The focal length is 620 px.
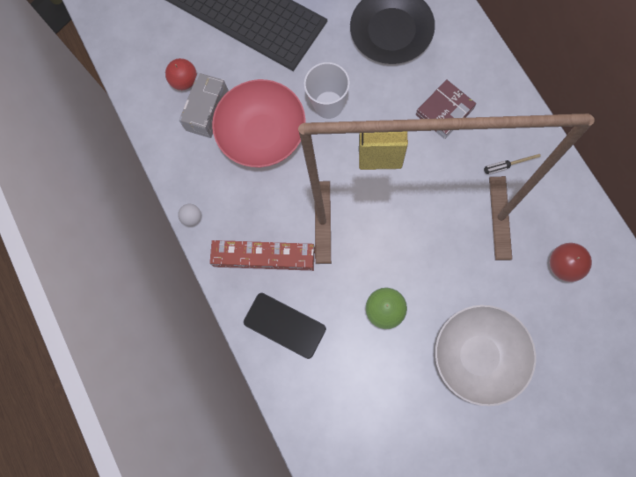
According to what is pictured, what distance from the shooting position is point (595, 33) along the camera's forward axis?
50.01 inches

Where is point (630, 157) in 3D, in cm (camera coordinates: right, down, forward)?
(68.7, -17.9, 136.7)

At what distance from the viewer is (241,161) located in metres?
1.189

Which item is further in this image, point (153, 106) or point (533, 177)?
point (153, 106)

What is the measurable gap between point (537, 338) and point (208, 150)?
2.345ft

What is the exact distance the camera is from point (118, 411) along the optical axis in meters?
0.709

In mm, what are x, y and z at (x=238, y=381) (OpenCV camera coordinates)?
(-197, 355, 1542)

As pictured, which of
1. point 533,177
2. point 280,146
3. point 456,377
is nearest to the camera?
point 533,177

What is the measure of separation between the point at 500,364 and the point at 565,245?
24.1cm

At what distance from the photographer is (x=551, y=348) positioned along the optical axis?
1.106 m

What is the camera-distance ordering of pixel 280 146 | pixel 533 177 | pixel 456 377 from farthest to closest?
pixel 280 146 → pixel 456 377 → pixel 533 177

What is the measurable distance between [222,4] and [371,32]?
31.2 centimetres

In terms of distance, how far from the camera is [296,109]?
120.6 cm

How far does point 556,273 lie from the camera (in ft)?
3.603

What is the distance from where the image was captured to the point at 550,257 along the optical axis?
43.86 inches

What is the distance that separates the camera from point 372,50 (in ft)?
4.082

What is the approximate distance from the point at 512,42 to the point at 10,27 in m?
1.167

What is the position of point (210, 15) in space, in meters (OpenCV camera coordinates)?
(-0.220, -0.457, 1.277)

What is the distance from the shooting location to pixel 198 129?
1.206m

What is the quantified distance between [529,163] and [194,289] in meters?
0.874

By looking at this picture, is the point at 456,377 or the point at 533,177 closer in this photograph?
the point at 533,177

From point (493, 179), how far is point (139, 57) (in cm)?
75.5
